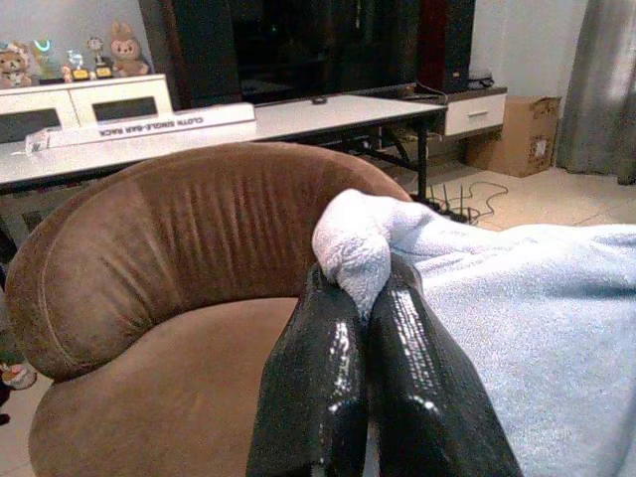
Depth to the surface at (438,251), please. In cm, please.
11.9 centimeters

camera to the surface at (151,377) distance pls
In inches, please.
30.2 inches

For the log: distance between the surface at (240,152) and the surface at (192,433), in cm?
63.6 centimeters

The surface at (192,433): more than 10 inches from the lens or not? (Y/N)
Y

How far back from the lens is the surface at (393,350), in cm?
6.6 centimeters

